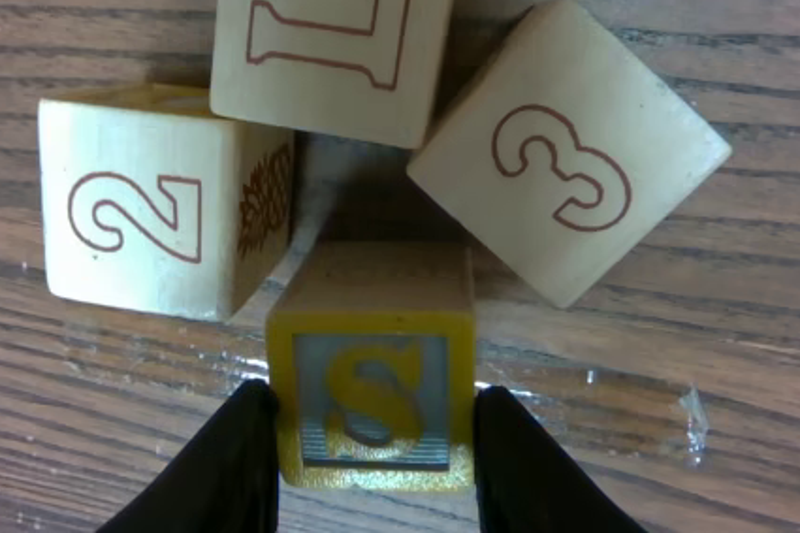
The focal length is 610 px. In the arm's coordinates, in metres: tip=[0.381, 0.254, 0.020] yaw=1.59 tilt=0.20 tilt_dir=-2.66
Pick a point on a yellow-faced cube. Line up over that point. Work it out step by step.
Yellow-faced cube: at (369, 319)
Spot straight below the gripper: (390, 415)
Error right in the picture ≈ -0.002 m
Error up in the picture ≈ 0.019 m
Picture right, in the arm's axes = (cos(yaw), sin(yaw)) = (cos(1.59), sin(1.59)) = (-0.019, 1.000)
Picture up, in the arm's axes = (-sin(yaw), cos(yaw)) = (-1.000, -0.019)
Move = error right × picture right + error up × picture up = -0.002 × (-0.019, 1.000) + 0.019 × (-1.000, -0.019) = (-0.019, -0.002) m
Goal = tip + move = (0.381, 0.254) + (-0.019, -0.002) = (0.362, 0.252) m
Length of the move = √((-0.019)² + (-0.002)²) = 0.019 m
Lined up to begin with (within 0.02 m)? 0.019 < 0.02, so yes
